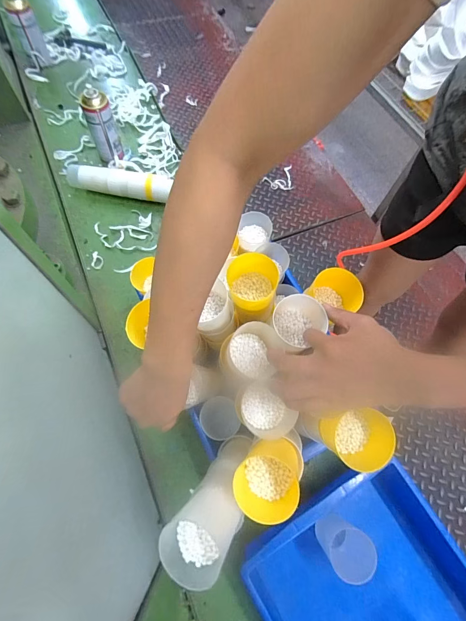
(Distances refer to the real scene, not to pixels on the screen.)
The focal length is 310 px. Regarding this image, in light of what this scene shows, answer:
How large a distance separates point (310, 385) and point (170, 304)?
0.161 meters

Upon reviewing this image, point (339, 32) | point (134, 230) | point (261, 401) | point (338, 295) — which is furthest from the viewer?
point (134, 230)

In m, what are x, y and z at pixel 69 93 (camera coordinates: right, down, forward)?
(-0.490, -0.651, 0.945)

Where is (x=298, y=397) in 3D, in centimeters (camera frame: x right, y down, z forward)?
(6.7, 8.9, 32.2)

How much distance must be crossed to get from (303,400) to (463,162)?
400mm

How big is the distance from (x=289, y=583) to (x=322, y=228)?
1.140 meters

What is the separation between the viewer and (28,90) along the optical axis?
0.920 m

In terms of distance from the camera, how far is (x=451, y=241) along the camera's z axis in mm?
514

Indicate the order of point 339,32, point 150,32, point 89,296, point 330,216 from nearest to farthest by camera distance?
point 339,32, point 89,296, point 330,216, point 150,32

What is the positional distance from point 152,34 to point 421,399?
227.5 centimetres

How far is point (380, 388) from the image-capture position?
0.297 meters

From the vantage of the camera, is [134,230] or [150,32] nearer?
[134,230]

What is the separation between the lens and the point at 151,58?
1658mm

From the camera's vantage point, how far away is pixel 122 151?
0.844 metres

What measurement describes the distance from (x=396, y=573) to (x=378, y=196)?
1.979 m

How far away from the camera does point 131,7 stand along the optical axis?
178.5 cm

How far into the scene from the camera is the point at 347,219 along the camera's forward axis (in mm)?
1308

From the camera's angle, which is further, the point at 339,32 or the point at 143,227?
the point at 143,227

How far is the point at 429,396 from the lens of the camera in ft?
0.937

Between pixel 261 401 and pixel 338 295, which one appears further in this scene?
pixel 338 295

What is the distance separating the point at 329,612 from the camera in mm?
471

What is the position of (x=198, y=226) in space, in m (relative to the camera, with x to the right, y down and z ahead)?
(-0.028, -0.069, 0.255)

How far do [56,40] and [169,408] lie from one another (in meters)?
1.290
